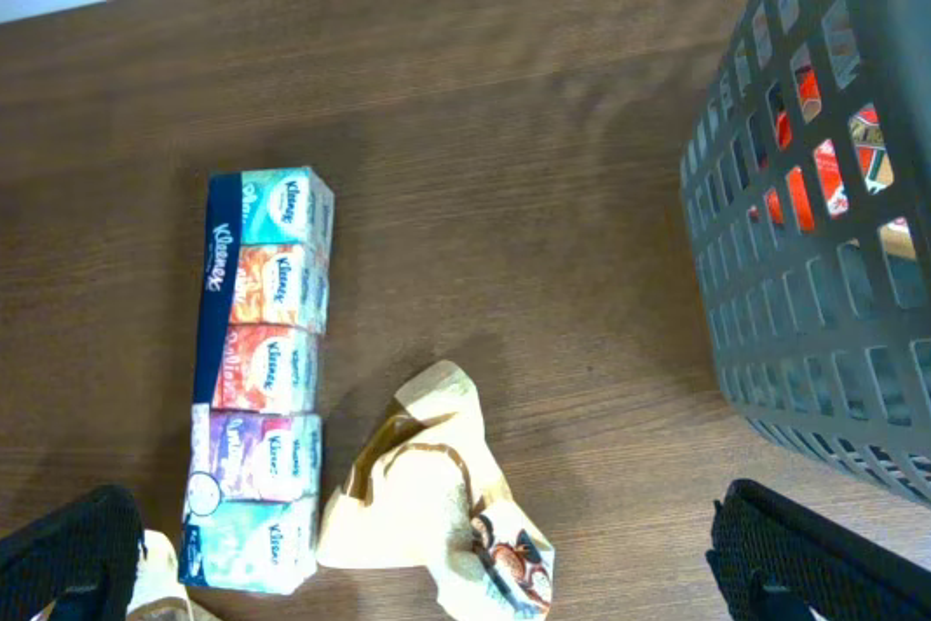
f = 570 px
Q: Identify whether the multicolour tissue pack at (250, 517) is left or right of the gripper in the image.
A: left
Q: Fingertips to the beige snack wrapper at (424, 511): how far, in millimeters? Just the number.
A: 275
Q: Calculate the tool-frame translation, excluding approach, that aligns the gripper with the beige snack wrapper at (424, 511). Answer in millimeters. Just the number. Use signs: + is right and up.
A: -11, -195
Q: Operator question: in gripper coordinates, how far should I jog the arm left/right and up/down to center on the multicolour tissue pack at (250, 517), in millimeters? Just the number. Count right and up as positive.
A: -116, -187
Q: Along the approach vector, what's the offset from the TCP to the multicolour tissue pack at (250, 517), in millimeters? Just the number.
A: 180
